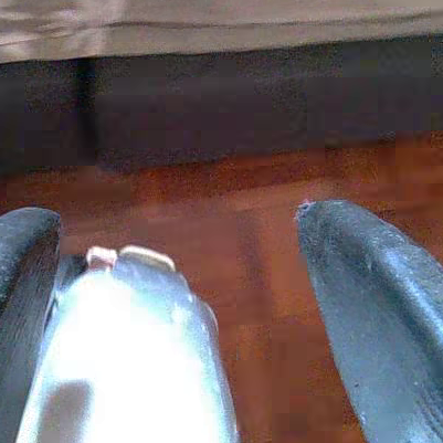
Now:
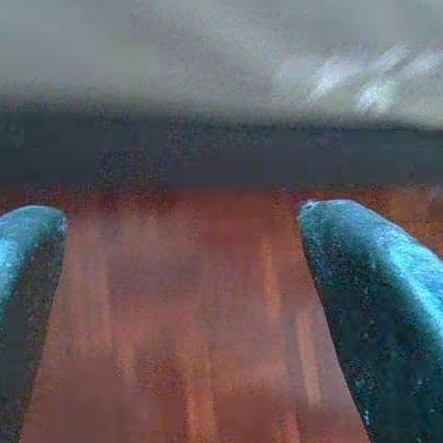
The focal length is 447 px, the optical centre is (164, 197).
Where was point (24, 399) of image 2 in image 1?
on the gripper
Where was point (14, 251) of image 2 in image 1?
on the gripper
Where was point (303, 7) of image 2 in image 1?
out of view
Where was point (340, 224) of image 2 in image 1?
on the gripper
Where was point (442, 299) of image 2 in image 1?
on the gripper
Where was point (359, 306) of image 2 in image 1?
on the gripper
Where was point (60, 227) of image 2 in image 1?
on the gripper
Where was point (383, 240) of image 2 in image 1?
on the gripper
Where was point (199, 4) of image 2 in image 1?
out of view
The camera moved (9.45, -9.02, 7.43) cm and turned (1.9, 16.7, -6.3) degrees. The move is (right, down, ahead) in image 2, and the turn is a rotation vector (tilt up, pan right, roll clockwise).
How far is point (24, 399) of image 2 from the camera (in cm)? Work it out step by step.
Match in image 1: it moves with the camera, so can't triangulate
Depth by eye ≈ 7.5 cm
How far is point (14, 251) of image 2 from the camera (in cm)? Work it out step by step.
Match in image 1: it moves with the camera, so can't triangulate
Depth by eye ≈ 7.2 cm
